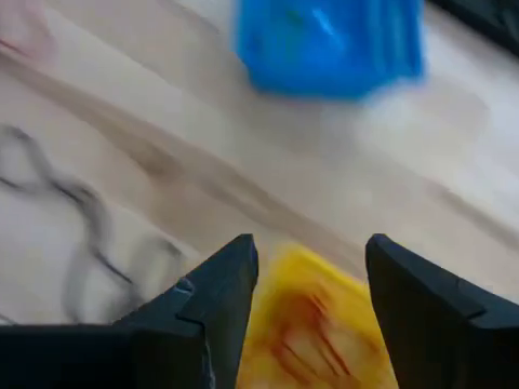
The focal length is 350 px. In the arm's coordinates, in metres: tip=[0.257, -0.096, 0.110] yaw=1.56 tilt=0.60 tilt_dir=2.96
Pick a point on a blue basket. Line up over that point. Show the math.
Blue basket: at (324, 48)
Spot straight below the gripper: (278, 262)
Error right in the picture ≈ 0.034 m
Error up in the picture ≈ 0.160 m
Picture right, in the arm's axes = (cos(yaw), sin(yaw)) = (cos(1.56), sin(1.56)) = (0.011, 1.000)
Picture up, in the arm's axes = (-sin(yaw), cos(yaw)) = (-1.000, 0.011)
Move = error right × picture right + error up × picture up = 0.034 × (0.011, 1.000) + 0.160 × (-1.000, 0.011) = (-0.160, 0.036) m
Target = tip + move = (0.257, -0.096) + (-0.160, 0.036) = (0.097, -0.060) m
Length of the move = √((-0.160)² + 0.036²) = 0.164 m
Lined up before the move (within 0.02 m)? 0.164 ≥ 0.02, so no
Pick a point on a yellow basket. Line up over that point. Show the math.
Yellow basket: at (315, 347)
Spot straight below the gripper: (278, 262)
Error right in the picture ≈ 0.023 m
Error up in the picture ≈ -0.052 m
Picture right, in the arm's axes = (cos(yaw), sin(yaw)) = (cos(1.56), sin(1.56)) = (0.011, 1.000)
Picture up, in the arm's axes = (-sin(yaw), cos(yaw)) = (-1.000, 0.011)
Move = error right × picture right + error up × picture up = 0.023 × (0.011, 1.000) + (-0.052) × (-1.000, 0.011) = (0.052, 0.022) m
Target = tip + move = (0.257, -0.096) + (0.052, 0.022) = (0.309, -0.074) m
Length of the move = √(0.052² + 0.022²) = 0.056 m
Lined up before the move (within 0.02 m)? 0.056 ≥ 0.02, so no
